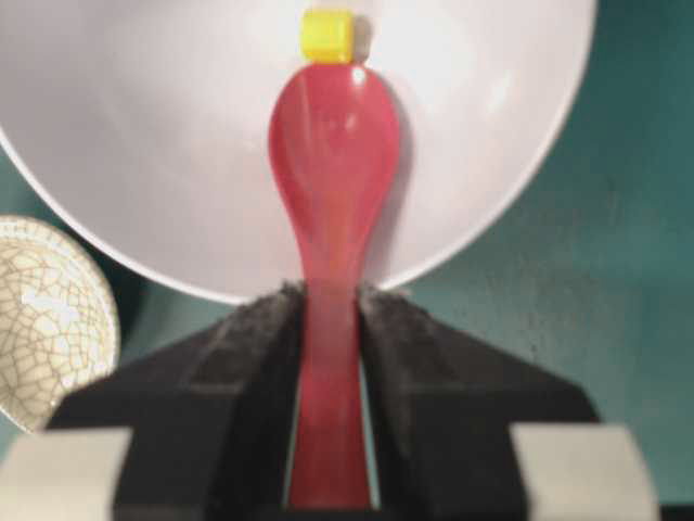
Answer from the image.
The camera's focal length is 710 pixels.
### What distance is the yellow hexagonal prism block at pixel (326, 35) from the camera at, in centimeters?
Roughly 20.8 centimeters.

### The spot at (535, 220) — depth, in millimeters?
Roughly 252 millimeters.

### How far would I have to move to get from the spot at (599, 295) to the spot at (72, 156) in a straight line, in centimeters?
Roughly 18.7 centimeters.

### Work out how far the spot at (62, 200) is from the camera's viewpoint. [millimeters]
Roughly 189 millimeters.

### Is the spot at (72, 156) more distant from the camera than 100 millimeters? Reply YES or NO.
YES.

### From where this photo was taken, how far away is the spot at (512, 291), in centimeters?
Roughly 26.2 centimeters.

